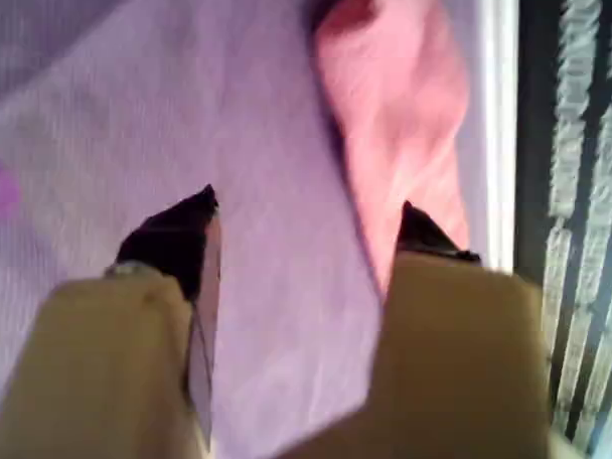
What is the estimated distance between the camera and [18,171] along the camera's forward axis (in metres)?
0.106

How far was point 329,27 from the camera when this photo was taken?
0.214 metres

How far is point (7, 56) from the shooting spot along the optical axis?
0.332 feet

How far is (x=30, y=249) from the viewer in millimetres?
111
